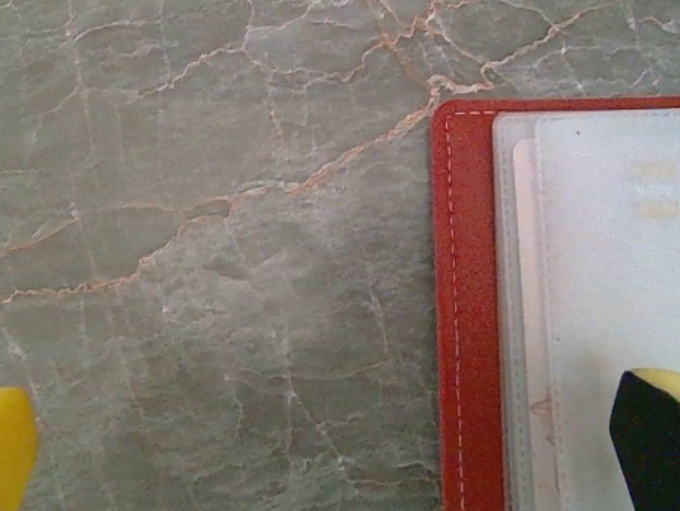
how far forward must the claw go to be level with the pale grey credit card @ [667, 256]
3.7 cm in the pointing direction.
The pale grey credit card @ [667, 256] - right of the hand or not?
yes
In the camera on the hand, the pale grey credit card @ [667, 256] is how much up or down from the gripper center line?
A correction of 0.4 cm up.
